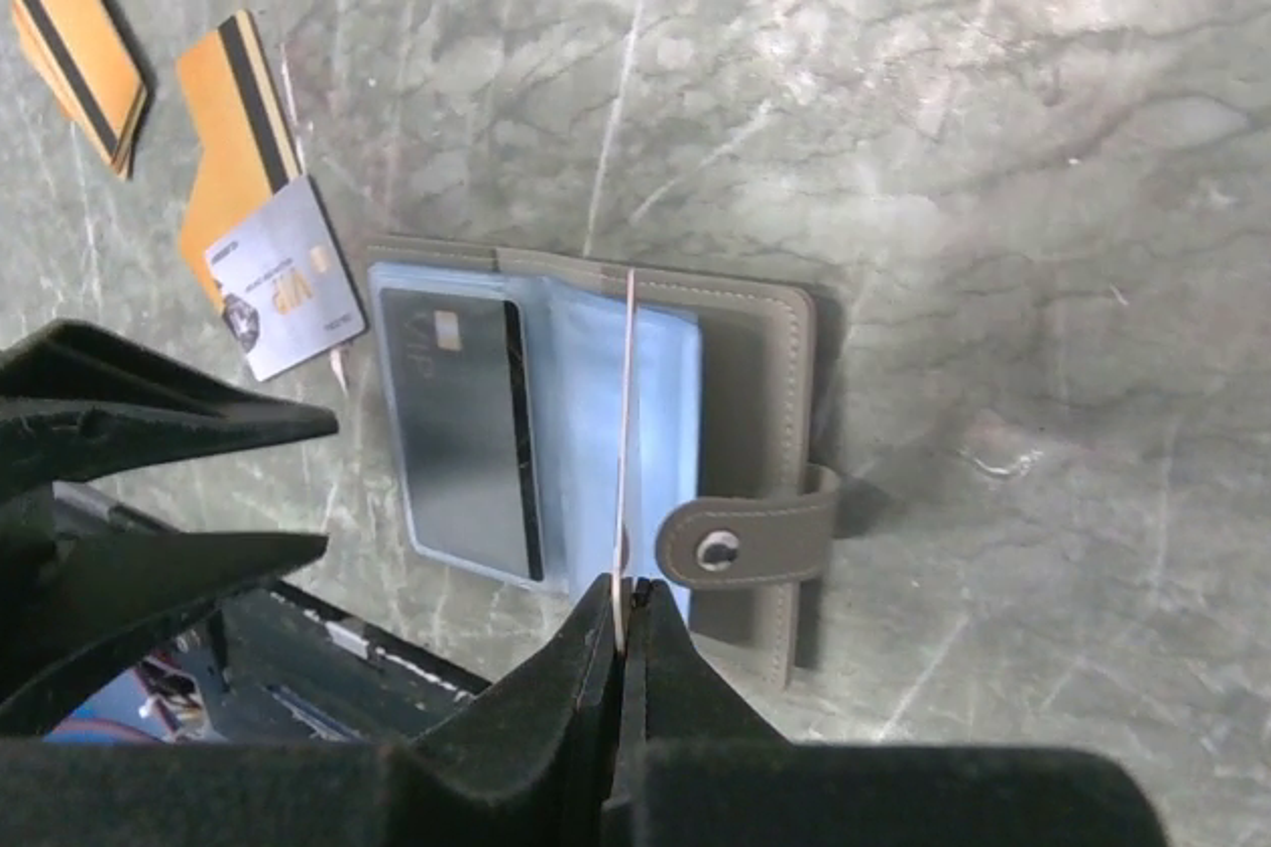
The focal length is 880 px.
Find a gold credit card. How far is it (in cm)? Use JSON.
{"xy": [249, 166], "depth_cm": 30.4}
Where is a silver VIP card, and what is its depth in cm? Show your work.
Position in the image: (289, 303)
Edges: (252, 215), (309, 358)
Apparent span = sqrt((309 - 252)^2 + (358 - 215)^2) = 154 px
Real span: about 5.4 cm
Depth = focal length * real span / apparent span = 880 * 5.4 / 154 = 30.9 cm
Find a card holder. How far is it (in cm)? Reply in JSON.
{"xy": [747, 535], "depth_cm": 18.3}
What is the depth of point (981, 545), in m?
0.190
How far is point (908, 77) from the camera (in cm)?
16.6
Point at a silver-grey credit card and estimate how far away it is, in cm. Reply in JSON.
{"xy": [450, 333], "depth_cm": 24.8}
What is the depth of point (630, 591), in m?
0.131
